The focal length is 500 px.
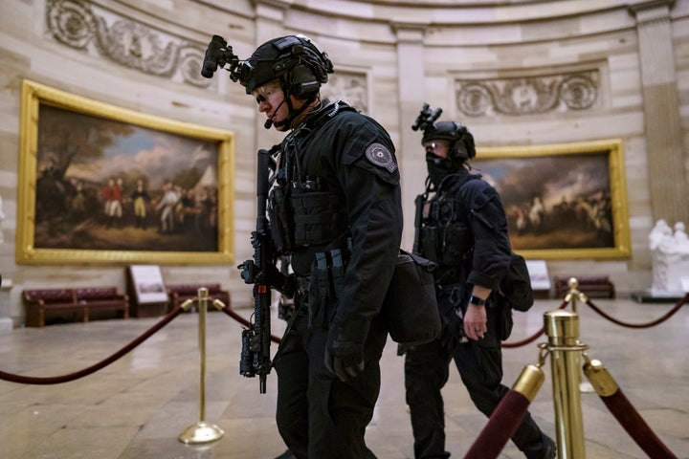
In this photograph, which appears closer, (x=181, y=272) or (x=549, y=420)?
(x=549, y=420)

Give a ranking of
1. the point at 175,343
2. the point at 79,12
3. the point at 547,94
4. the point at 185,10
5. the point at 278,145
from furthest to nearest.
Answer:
the point at 547,94, the point at 185,10, the point at 79,12, the point at 175,343, the point at 278,145

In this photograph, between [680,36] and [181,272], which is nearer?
[181,272]

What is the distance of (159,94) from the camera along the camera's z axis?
12.5 m

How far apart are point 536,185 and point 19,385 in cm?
1449

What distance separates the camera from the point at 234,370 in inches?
225

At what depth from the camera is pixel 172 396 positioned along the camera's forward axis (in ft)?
15.2

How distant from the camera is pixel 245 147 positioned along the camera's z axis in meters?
13.9

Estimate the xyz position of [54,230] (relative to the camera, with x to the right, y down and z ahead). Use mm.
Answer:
(-6021, 30, 10312)

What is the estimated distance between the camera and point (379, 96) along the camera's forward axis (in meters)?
15.8

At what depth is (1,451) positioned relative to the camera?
3240 mm

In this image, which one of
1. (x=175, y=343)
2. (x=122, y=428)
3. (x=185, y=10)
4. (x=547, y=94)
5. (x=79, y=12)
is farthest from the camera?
(x=547, y=94)

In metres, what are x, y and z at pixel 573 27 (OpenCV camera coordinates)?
(7.31, -6.46, 15.87)

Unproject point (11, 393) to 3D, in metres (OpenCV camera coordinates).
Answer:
(-3.14, 1.55, 4.68)

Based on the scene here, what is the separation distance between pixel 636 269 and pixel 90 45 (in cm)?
1564

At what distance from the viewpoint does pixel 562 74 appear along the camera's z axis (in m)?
16.0

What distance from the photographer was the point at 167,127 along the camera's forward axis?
1231 cm

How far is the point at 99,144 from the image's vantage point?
36.8 feet

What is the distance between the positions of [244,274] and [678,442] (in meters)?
3.12

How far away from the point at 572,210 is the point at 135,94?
42.2ft

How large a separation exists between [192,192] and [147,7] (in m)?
4.68

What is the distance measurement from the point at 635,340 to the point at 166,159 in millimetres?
10720

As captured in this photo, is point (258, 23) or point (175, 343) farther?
point (258, 23)
